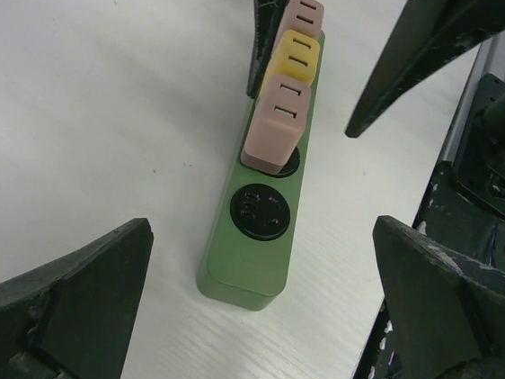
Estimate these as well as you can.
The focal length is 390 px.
To grasp the pink USB plug seen at [279, 121], what opening width is needed?
about 2.9cm

I'd like to know the distance between the pink USB plug seen at [279, 121] and the yellow plug seen at [294, 60].
about 5.5cm

Say the depth of the yellow plug seen at [294, 60].
about 23.9cm

camera to the pink USB plug seen at [279, 121] distance pls
about 20.5cm

Guess the length of the pink USB plug seen at [279, 121].
about 5.7cm

